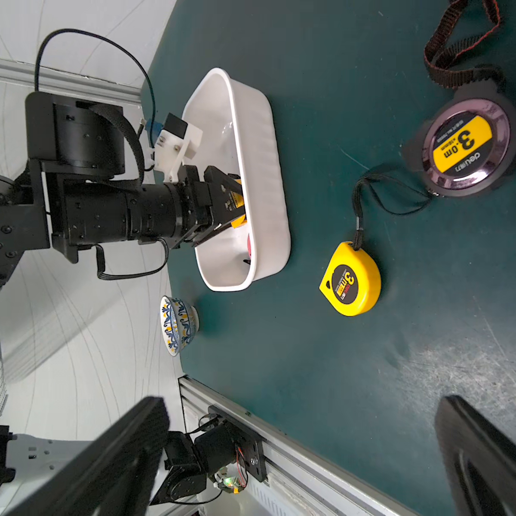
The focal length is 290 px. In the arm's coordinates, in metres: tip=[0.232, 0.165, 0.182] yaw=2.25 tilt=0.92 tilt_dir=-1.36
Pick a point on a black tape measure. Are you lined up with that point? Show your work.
Black tape measure: pixel (462, 142)
Going straight down, the gripper lands at: (482, 311)
Error right in the picture ≈ -0.006 m
Error up in the picture ≈ 0.104 m
Picture right, in the arm's axes = (cos(yaw), sin(yaw)) = (cos(2.25), sin(2.25)) = (-0.628, 0.778)
Picture up, in the arm's axes = (-sin(yaw), cos(yaw)) = (-0.778, -0.628)
Move = error right × picture right + error up × picture up = -0.006 × (-0.628, 0.778) + 0.104 × (-0.778, -0.628) = (-0.077, -0.070) m
New position = tip + move = (0.232, 0.165) + (-0.077, -0.070) = (0.155, 0.095) m
Distance to move = √((-0.077)² + (-0.070)²) = 0.104 m
Lined up (within 0.02 m)? 0.104 ≥ 0.02, so no
